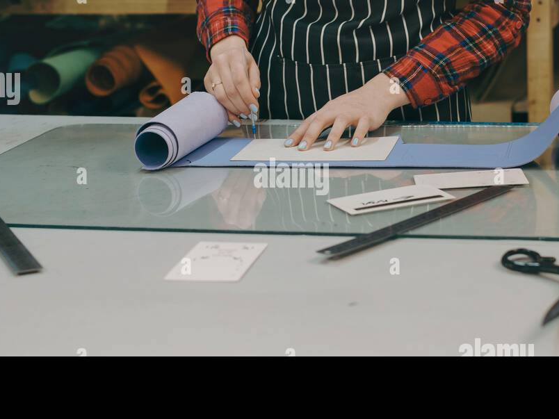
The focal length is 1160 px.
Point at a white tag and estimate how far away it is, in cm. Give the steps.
Position in the image: (389, 199)
Edge pixels: (328, 202), (453, 196)
Apparent span = √((453 − 328)² + (202 − 196)²) = 125 px
Physical span ≈ 14.5 cm
Depth = focal length × physical span / apparent span = 1160 × 14.5 / 125 = 134.6 cm
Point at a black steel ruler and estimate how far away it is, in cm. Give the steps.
Position in the image: (411, 223)
Edge pixels: (317, 252), (514, 185)
Apparent span = √((514 − 317)² + (252 − 185)²) = 208 px
Physical span ≈ 22.6 cm
Depth = focal length × physical span / apparent span = 1160 × 22.6 / 208 = 126.0 cm
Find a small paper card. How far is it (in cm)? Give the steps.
Position in the image: (317, 151)
Edge pixels: (231, 158), (394, 145)
Apparent span = √((394 − 231)² + (158 − 145)²) = 164 px
Physical span ≈ 22.3 cm
Depth = focal length × physical span / apparent span = 1160 × 22.3 / 164 = 157.7 cm
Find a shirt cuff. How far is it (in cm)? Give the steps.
Position in the image: (420, 81)
Edge pixels: (389, 66), (447, 96)
Apparent span = √((447 − 389)² + (96 − 66)²) = 65 px
Physical span ≈ 10.0 cm
Depth = focal length × physical span / apparent span = 1160 × 10.0 / 65 = 178.5 cm
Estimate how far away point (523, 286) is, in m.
1.121
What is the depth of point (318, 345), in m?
1.048
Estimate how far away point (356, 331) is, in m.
1.066
